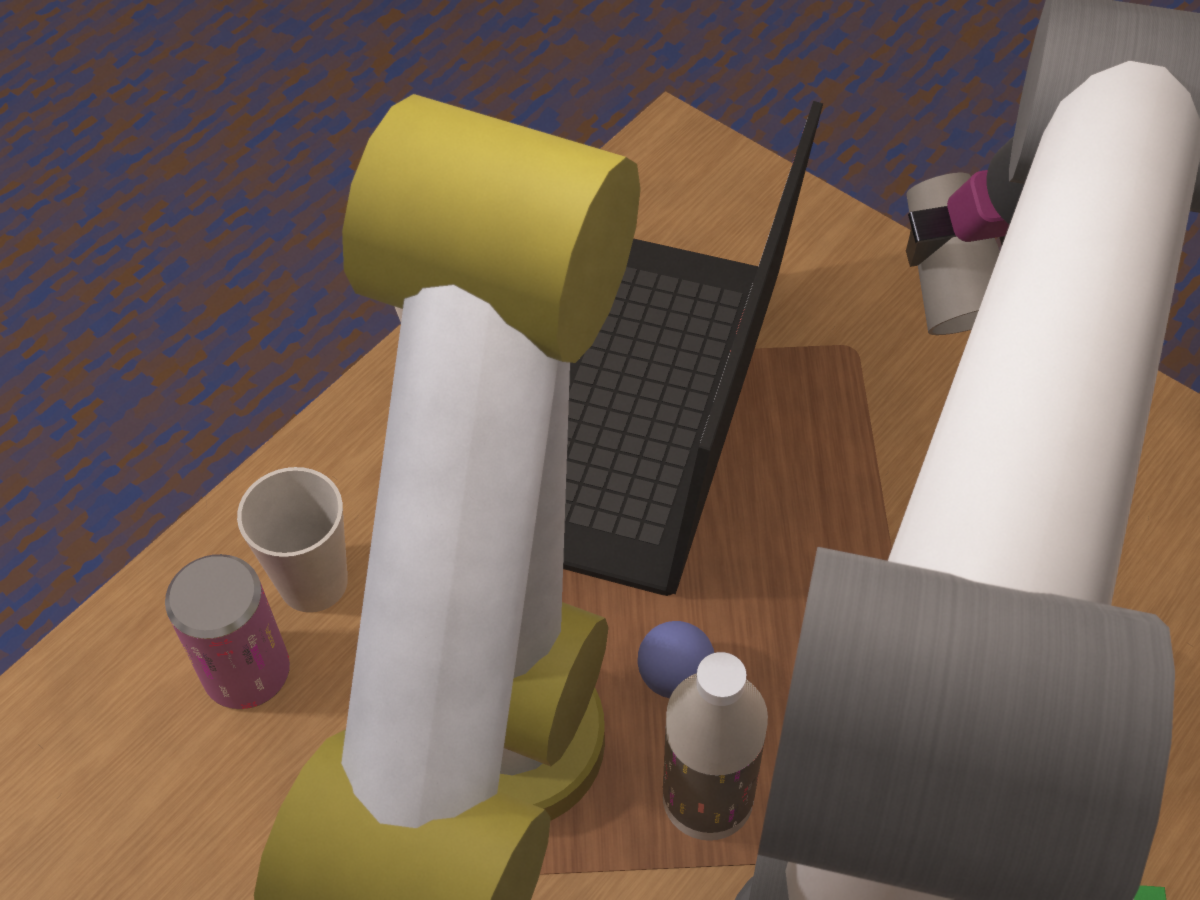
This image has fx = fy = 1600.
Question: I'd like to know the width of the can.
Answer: 64 millimetres

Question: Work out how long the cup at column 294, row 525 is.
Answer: 112 millimetres

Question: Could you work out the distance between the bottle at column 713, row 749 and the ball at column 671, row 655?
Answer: 146 millimetres

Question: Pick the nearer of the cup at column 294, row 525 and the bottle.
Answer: the bottle

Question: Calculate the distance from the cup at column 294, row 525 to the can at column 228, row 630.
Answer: 152 millimetres

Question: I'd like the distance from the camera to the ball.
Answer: 1144 millimetres

